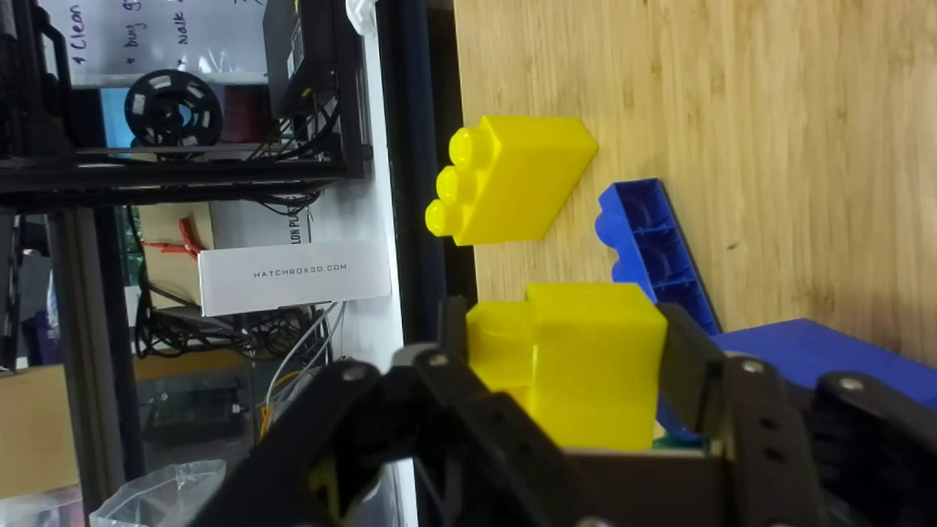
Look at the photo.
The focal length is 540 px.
Ignore everything else; how wide is the yellow block @ (522, 156)?
Answer:
10.4 centimeters
What distance is the yellow block @ (522, 156) from the camera at?
Answer:
35.3 centimeters
